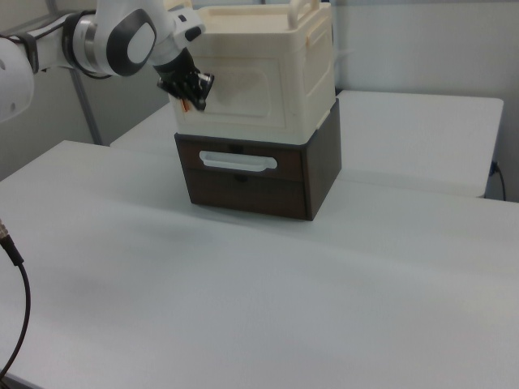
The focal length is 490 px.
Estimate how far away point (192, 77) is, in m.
0.988
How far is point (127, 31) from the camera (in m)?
0.787
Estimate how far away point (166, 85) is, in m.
1.039
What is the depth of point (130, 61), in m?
0.805
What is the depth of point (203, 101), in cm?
106.9
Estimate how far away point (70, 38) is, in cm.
81.1
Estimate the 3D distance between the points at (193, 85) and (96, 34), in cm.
26.0
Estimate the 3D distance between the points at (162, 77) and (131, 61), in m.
0.166
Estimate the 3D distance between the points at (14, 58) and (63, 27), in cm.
21.8
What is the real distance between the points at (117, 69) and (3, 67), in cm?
21.7
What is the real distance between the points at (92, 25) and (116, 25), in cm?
4.5
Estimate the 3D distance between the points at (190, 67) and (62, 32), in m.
0.246
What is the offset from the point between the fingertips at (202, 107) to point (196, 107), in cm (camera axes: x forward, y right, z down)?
-1.4, -1.1, 0.3
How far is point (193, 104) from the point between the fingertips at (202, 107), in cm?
2.7
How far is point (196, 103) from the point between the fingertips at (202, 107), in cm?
3.1
